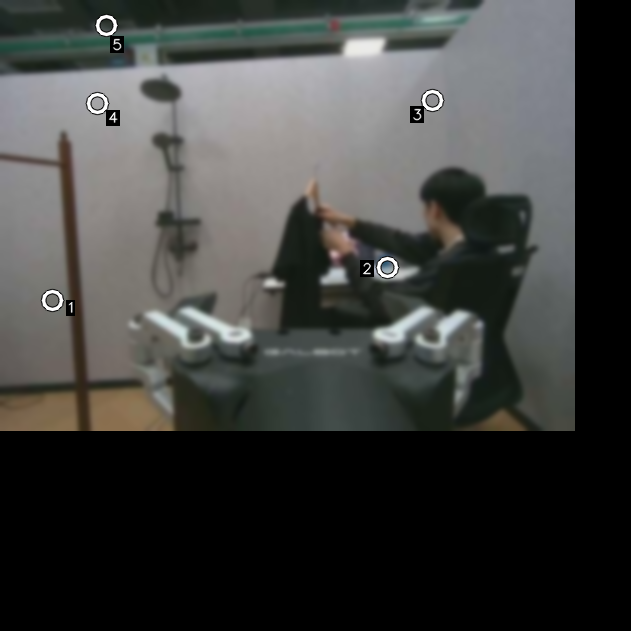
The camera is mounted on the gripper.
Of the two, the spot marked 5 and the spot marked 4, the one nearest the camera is the spot marked 4.
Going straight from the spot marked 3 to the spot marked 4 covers 213 centimetres.
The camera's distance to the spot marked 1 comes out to 192 centimetres.
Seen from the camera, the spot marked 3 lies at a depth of 199 centimetres.
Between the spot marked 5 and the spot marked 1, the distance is 321 centimetres.
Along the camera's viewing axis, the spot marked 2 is 178 centimetres out.
